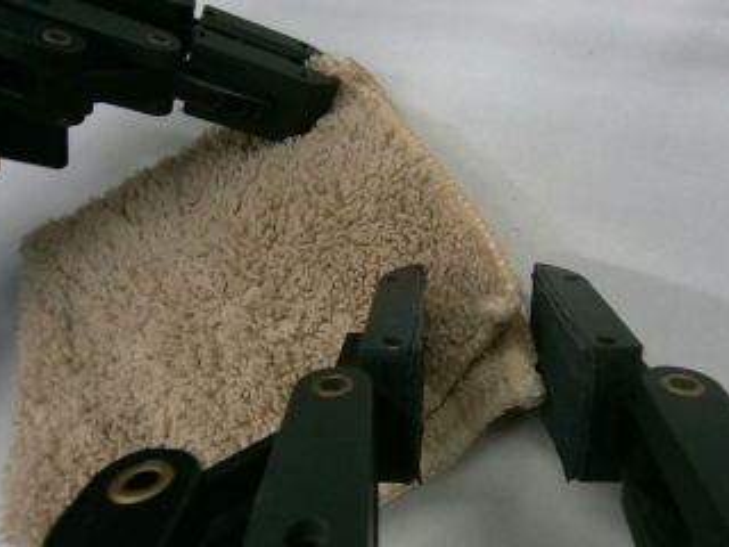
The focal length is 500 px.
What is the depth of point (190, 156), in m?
0.164
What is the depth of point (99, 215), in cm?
16.1
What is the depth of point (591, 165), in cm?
12.8
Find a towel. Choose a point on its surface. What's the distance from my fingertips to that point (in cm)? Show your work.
Where the fingertips would meet: pixel (475, 311), depth ≈ 11.2 cm
Towel: pixel (228, 283), depth ≈ 12.4 cm
Forward = object depth − fingertip depth = 12.4 − 11.2 = 1.2 cm
Right of the fingertips ≈ -6.1 cm
Down from the fingertips ≈ -0.6 cm
Straight-line distance = √(forward² + right² + down²) = √(1.2² + (-6.1)² + (-0.6)²) = 6.2 cm
